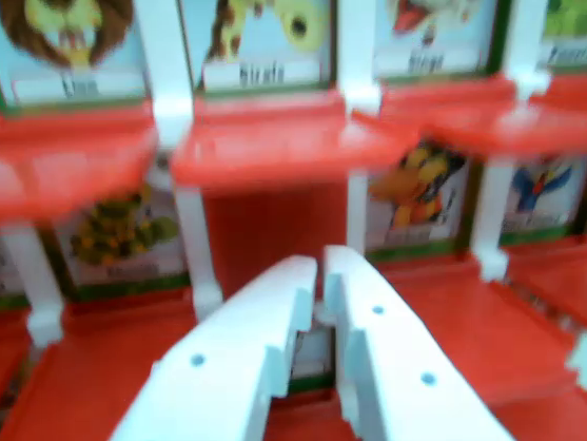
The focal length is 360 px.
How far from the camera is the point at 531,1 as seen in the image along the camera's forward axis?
64mm

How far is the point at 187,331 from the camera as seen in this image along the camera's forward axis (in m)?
0.07

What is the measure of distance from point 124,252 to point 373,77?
0.06 m

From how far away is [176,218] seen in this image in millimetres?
74

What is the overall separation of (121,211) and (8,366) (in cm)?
3.3

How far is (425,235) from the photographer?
3.42 inches

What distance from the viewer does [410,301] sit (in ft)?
0.24

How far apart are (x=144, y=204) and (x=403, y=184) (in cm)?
5.4

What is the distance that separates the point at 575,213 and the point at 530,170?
2.0 cm

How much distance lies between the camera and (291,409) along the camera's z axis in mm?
93

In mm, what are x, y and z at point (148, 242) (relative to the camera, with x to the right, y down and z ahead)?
(-30, 5, 75)

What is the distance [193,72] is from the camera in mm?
63

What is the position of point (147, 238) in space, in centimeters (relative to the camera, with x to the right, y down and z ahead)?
(-3.1, 0.4, 7.5)

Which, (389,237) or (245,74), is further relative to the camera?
(389,237)

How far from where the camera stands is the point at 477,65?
0.07 metres

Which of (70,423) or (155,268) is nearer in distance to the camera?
(70,423)

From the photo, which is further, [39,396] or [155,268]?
[155,268]

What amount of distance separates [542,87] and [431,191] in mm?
27

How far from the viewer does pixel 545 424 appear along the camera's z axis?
0.09 metres

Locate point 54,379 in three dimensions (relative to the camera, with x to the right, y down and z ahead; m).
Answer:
(-0.040, 0.027, 0.060)

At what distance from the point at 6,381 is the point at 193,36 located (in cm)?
6.7
